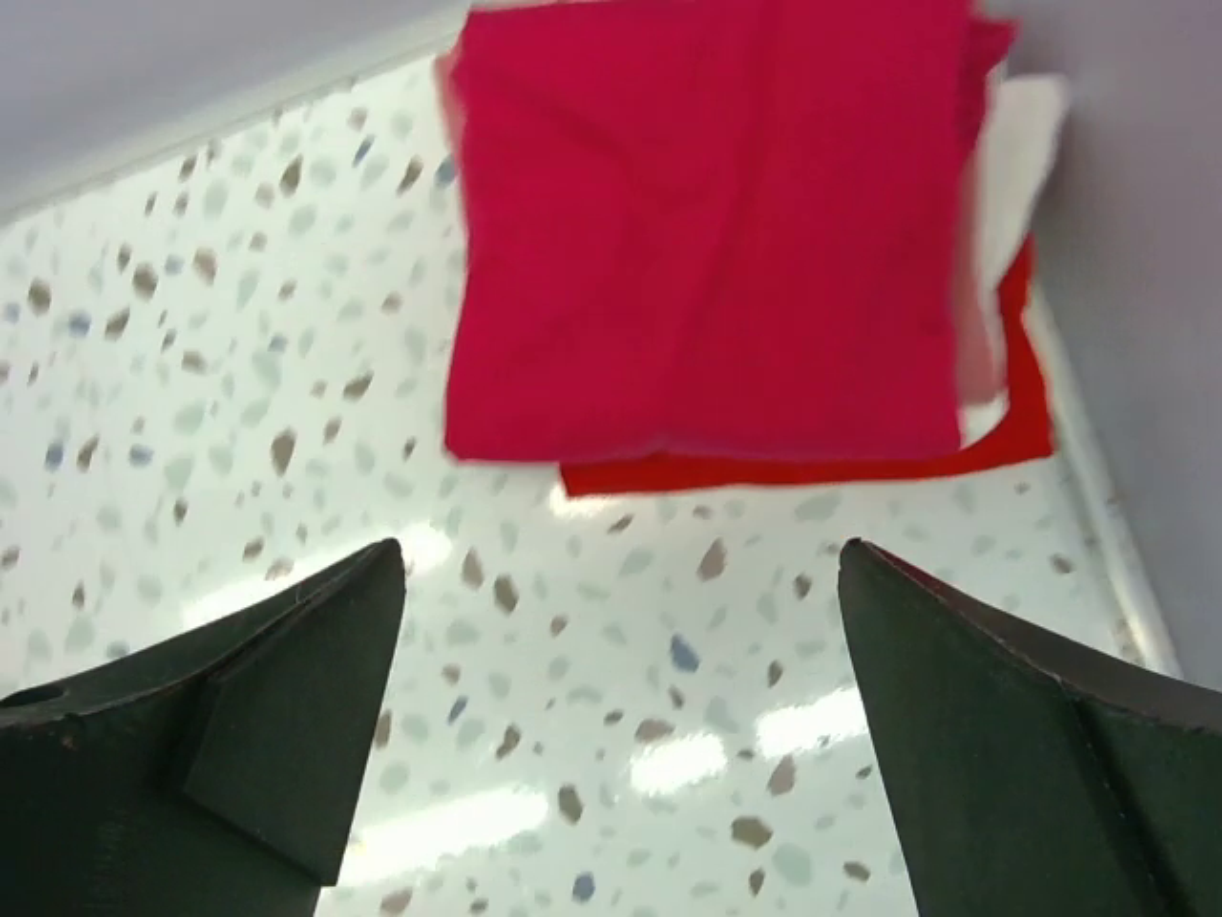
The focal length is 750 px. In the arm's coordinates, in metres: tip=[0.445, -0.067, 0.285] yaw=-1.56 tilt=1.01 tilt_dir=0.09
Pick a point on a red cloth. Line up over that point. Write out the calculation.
Red cloth: pixel (711, 186)
Spot straight below the gripper: (684, 563)
Error right in the image ≈ 0.019 m
Error up in the image ≈ 0.158 m
Image right, in the arm's axes = (cos(yaw), sin(yaw)) = (cos(-1.56), sin(-1.56)) = (0.011, -1.000)
Image up, in the arm's axes = (-sin(yaw), cos(yaw)) = (1.000, 0.011)
Move = error right * image right + error up * image up = 0.019 * (0.011, -1.000) + 0.158 * (1.000, 0.011) = (0.158, -0.017) m
Target = tip + move = (0.445, -0.067) + (0.158, -0.017) = (0.603, -0.084) m
Length of the move = sqrt(0.158^2 + (-0.017)^2) = 0.159 m
Lined up before moving (within 0.02 m)? 0.159 >= 0.02, so no
